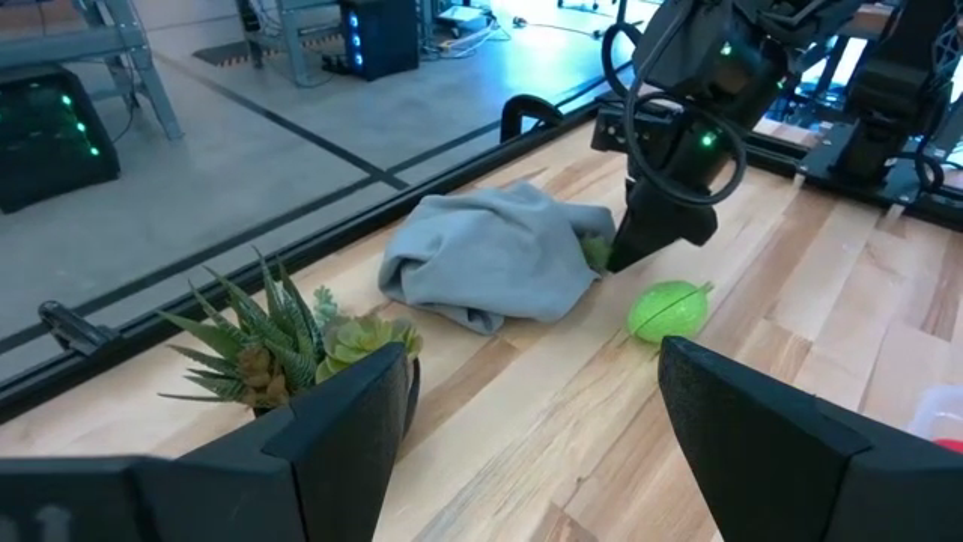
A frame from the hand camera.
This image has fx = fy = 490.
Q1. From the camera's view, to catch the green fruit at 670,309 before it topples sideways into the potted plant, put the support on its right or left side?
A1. Left

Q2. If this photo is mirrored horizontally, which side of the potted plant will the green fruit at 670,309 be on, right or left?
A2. Left

